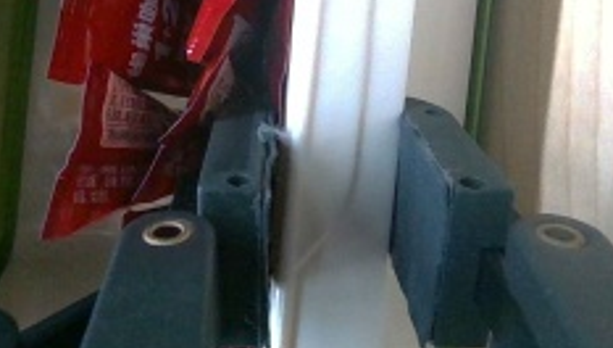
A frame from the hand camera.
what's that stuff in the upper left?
shiny red packets with printing
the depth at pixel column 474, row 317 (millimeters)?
About 77 millimetres
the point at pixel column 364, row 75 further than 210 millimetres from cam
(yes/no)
No
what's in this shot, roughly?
A dark gripper has its two jaws on either side of a white object, with red printed packets to the left and a pale wooden surface to the right.
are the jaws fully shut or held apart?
They're held apart, with something between them.
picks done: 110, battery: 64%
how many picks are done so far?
110 picks are done.
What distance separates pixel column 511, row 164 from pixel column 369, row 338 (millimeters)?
About 66 millimetres
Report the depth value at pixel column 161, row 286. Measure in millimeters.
About 62 millimetres
